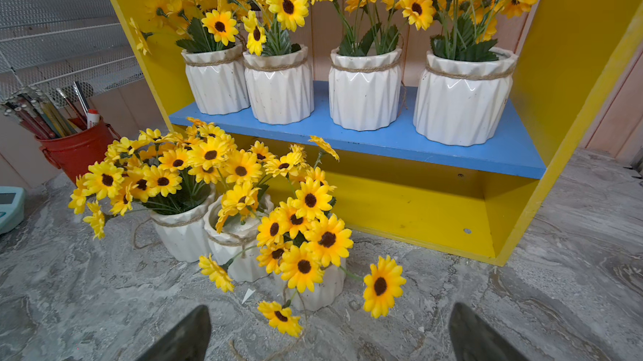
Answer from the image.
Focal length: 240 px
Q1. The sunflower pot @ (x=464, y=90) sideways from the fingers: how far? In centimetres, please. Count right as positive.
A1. 13.1

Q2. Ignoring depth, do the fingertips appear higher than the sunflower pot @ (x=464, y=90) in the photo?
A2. no

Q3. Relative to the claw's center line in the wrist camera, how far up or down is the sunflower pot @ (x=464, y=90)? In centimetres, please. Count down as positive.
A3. -5.3

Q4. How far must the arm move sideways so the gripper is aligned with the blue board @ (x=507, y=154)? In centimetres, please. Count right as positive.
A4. 18.6

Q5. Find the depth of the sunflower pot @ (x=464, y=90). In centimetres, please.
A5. 24.7

